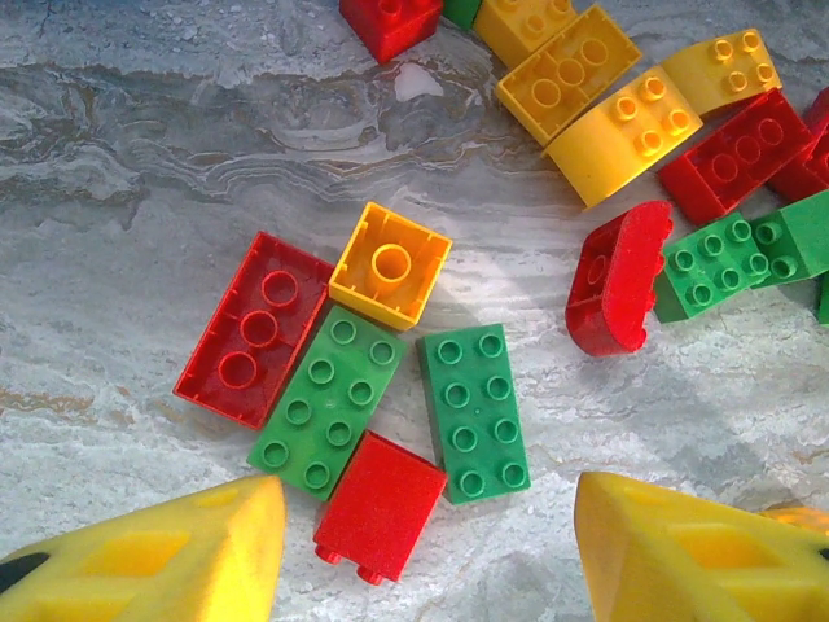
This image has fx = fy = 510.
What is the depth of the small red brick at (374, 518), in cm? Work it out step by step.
Actual size ≈ 3.9 cm
Opposite edges: (353, 561), (409, 451)
Size in the image = √((409 − 353)² + (561 − 451)²) = 123 px
Depth = focal length × actual size / size in the image = 510 × 3.9 / 123 = 16.2 cm
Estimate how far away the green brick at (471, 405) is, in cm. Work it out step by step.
Actual size ≈ 6.3 cm
Opposite edges: (458, 330), (488, 498)
Size in the image = √((488 − 458)² + (498 − 330)²) = 171 px
Depth = focal length × actual size / size in the image = 510 × 6.3 / 171 = 18.8 cm
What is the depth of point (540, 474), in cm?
21.2
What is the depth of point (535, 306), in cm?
22.1
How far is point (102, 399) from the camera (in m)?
0.187
